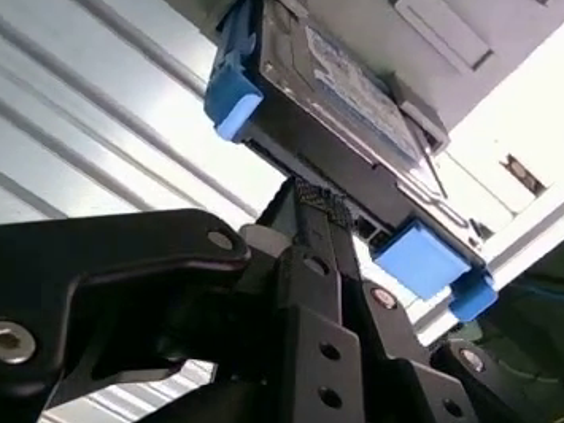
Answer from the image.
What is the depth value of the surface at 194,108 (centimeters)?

35.3 centimeters

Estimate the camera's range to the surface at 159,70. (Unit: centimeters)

34.2 centimeters

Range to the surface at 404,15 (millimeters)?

310 millimeters

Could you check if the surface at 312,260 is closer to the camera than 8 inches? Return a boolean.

true

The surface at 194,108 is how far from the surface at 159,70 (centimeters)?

2.8 centimeters

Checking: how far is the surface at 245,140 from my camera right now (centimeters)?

19.3 centimeters

